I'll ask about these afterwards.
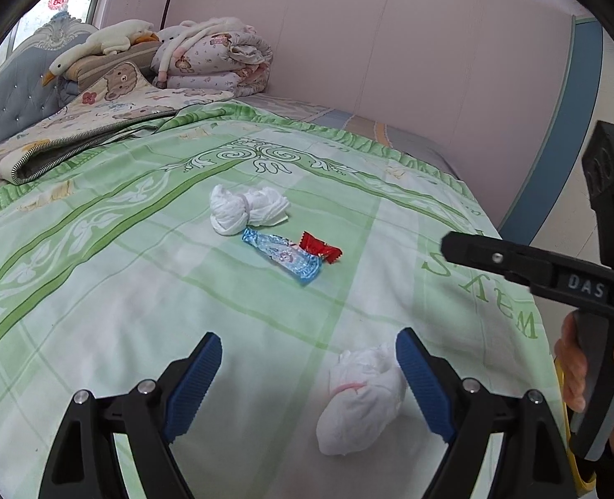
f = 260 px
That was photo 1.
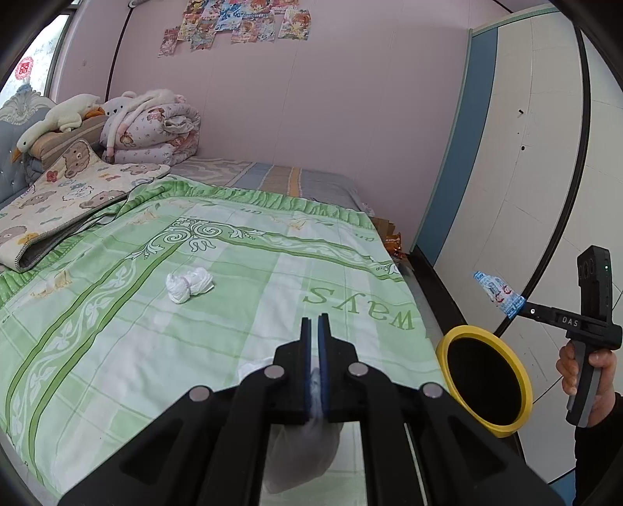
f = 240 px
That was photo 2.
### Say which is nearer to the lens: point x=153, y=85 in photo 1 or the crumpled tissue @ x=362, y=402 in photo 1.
crumpled tissue @ x=362, y=402 in photo 1

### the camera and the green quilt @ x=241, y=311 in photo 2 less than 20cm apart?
no

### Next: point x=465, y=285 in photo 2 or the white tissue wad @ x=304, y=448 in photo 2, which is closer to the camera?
white tissue wad @ x=304, y=448 in photo 2

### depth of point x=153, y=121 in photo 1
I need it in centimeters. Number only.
51.4

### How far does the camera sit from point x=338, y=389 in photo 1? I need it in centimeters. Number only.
12.6

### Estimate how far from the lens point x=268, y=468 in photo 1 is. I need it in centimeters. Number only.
9.2

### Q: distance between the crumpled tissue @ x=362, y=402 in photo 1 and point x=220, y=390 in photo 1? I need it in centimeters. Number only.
8.0

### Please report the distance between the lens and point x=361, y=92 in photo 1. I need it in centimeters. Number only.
132.1

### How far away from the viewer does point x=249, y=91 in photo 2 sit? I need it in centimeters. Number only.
131.1

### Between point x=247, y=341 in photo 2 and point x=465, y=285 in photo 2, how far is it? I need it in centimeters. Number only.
123.6

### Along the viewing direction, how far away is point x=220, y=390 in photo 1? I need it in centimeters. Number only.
12.4

